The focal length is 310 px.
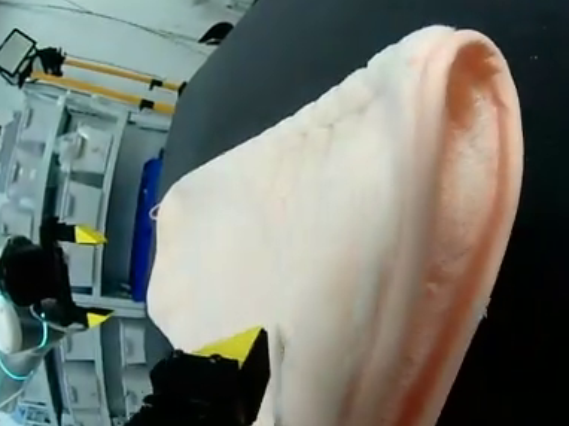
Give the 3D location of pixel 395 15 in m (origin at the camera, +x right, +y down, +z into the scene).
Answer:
(0.055, -0.106, 0.135)

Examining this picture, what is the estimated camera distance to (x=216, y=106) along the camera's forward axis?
399 millimetres

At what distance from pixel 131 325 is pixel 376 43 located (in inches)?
86.93

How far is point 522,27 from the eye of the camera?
0.074 metres

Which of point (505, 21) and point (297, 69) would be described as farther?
point (297, 69)

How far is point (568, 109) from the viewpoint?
6.2 cm

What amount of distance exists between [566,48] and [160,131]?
7.080 ft

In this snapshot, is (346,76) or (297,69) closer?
(346,76)

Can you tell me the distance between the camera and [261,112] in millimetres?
260

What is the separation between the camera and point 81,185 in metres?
1.611

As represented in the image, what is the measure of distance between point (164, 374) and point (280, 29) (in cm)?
29.4

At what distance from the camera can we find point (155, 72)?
1948 mm

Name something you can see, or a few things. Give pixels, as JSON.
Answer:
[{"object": "towel", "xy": [350, 256]}]

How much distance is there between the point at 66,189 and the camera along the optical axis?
5.121ft

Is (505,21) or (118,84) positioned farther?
(118,84)

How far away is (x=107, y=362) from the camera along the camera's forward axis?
5.905 feet

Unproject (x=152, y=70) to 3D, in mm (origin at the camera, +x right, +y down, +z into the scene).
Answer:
(-964, -1001, 1936)

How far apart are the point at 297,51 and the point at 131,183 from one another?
2020 millimetres
